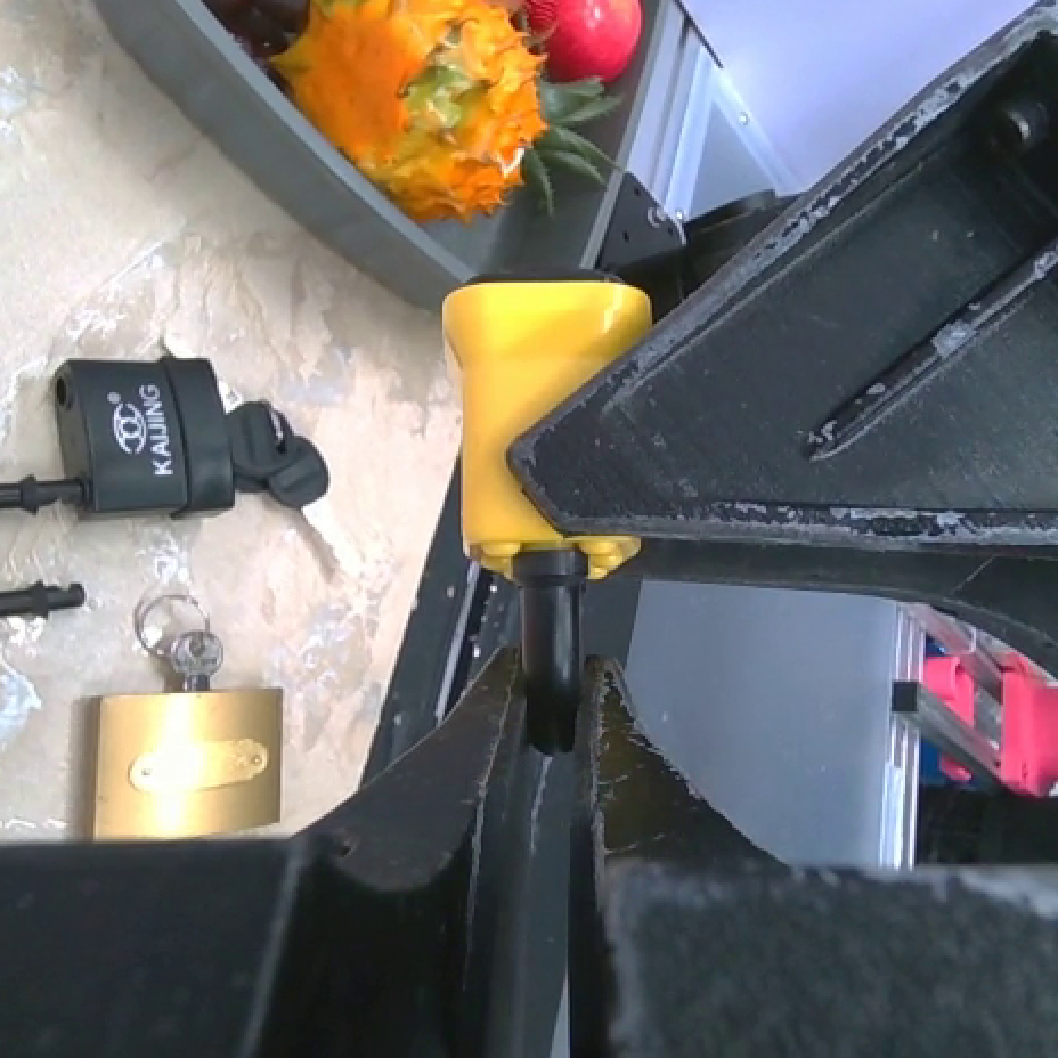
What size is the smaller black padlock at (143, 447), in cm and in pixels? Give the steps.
Physical size: about 5.2 cm
Edge pixels: (141, 364), (145, 514)
Size in pixels = sqrt((145 - 141)^2 + (514 - 364)^2) = 150 px
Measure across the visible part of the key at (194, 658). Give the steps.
Physical size: about 2.1 cm
Edge pixels: (194, 630), (194, 689)
Size in pixels = 689 - 630 = 59 px
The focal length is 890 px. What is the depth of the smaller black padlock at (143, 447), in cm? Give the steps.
Distance from the camera = focal length * physical size / size in pixels = 890 * 5.2 / 150 = 30.9 cm
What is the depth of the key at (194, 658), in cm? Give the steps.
Distance from the camera = focal length * physical size / size in pixels = 890 * 2.1 / 59 = 31.7 cm
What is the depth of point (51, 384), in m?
0.299
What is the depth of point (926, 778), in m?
0.973
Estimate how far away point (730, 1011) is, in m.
0.030
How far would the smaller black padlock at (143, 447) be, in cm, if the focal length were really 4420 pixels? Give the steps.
Distance from the camera = focal length * physical size / size in pixels = 4420 * 5.2 / 150 = 153.2 cm
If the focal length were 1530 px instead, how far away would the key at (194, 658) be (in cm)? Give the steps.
Distance from the camera = focal length * physical size / size in pixels = 1530 * 2.1 / 59 = 54.5 cm
